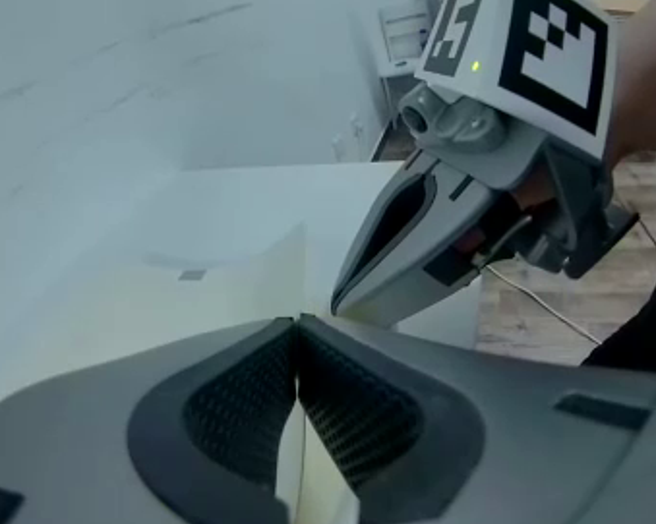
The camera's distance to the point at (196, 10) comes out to 506 millimetres.
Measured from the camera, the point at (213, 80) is 616 millimetres away.
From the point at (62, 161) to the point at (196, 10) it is 512 millimetres.
